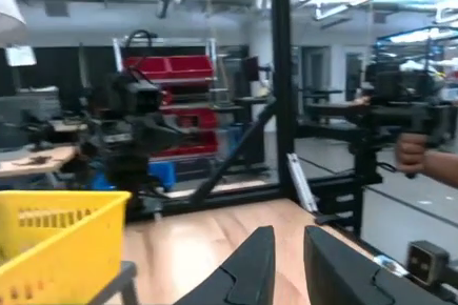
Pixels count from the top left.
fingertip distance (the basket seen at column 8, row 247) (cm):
24.1
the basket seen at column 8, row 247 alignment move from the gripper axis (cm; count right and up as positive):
-19.5, -7.4
